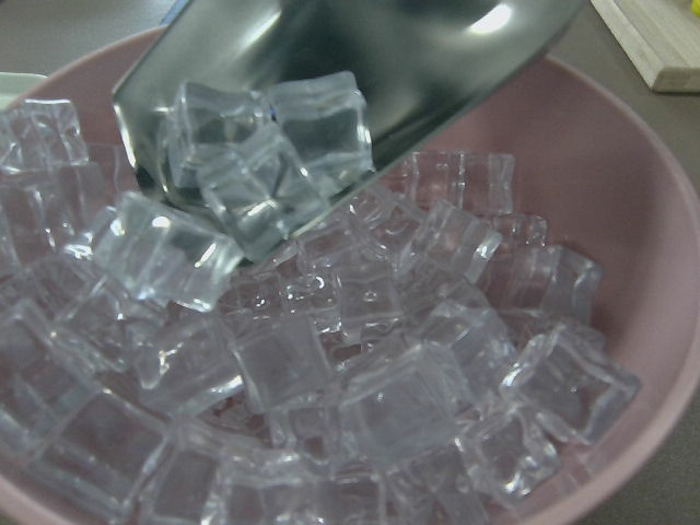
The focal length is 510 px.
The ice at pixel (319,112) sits 10.5cm from the camera.
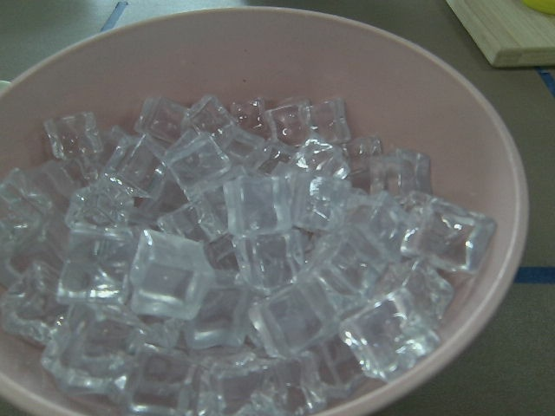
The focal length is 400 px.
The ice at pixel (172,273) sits 13.0cm from the camera.
